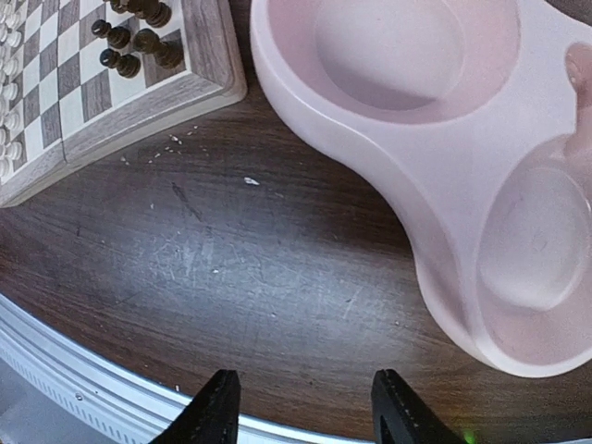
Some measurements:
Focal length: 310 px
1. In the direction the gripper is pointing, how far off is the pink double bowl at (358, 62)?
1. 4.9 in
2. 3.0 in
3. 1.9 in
1
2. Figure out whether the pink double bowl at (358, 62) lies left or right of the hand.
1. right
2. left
1
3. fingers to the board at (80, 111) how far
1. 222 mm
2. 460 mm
1
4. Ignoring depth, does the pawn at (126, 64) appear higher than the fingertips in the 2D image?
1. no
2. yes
2
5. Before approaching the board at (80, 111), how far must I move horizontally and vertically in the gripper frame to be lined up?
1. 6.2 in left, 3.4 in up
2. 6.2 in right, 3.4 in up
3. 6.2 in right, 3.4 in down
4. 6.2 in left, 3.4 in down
1
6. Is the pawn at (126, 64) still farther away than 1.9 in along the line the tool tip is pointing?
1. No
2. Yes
2
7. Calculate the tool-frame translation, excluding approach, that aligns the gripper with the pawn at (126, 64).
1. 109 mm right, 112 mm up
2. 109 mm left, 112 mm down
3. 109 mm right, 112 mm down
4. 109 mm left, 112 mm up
4
